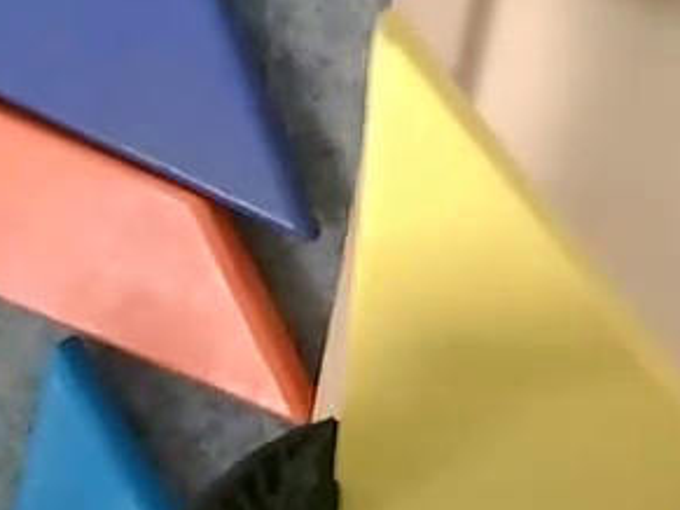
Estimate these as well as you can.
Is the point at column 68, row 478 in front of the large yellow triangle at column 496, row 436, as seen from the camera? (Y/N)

N

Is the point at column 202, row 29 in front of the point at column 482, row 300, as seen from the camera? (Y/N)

N

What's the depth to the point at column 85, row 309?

155 millimetres

